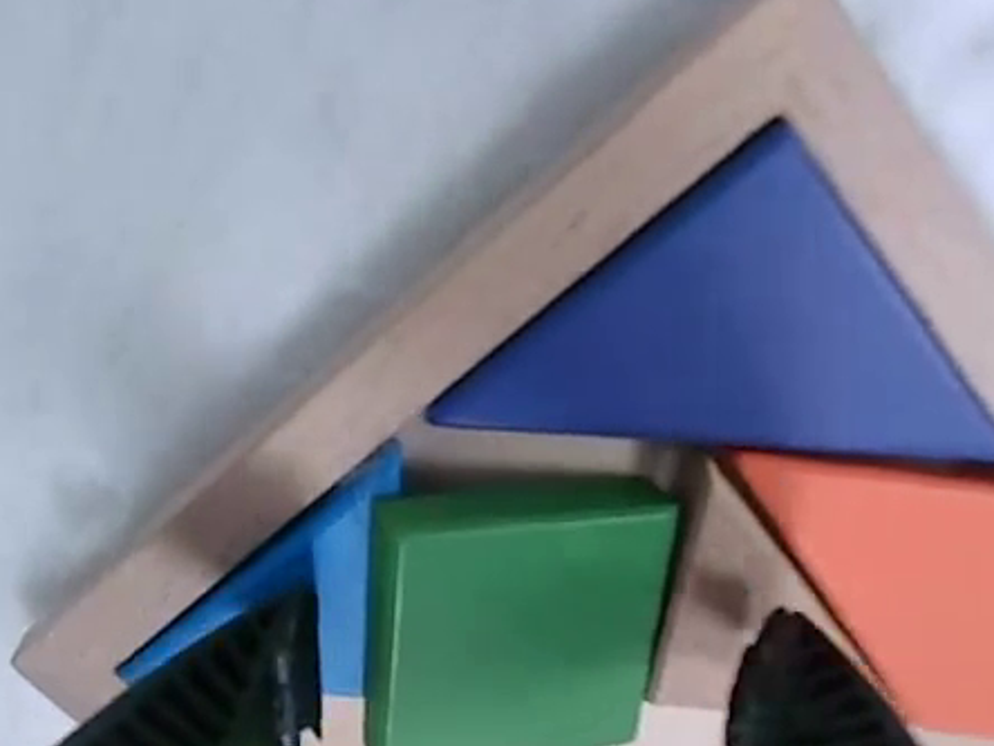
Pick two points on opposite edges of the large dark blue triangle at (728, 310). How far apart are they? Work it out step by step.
Real size ~ 3.2 cm
Opposite edges: (719, 445), (741, 148)
Apparent size = sqrt((741 - 719)**2 + (445 - 148)**2) = 298 px
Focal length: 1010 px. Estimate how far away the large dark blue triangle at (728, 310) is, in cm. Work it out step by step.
Distance = focal length * real size / apparent size = 1010 * 3.2 / 298 = 10.8 cm
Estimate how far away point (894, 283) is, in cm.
10.7
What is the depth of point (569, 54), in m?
0.106
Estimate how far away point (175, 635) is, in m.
0.128
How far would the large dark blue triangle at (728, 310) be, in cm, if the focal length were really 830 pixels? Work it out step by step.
Distance = focal length * real size / apparent size = 830 * 3.2 / 298 = 8.9 cm
